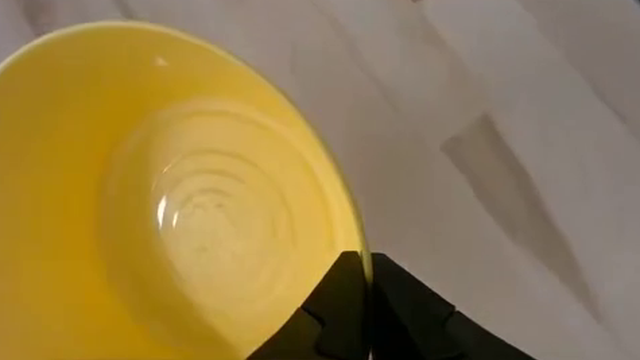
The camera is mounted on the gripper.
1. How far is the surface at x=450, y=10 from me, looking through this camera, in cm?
24
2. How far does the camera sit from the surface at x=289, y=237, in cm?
13
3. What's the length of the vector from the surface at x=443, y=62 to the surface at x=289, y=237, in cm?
15
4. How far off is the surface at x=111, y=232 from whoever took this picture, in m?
0.15
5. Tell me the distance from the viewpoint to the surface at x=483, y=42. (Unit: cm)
23
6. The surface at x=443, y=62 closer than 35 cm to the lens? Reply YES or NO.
YES
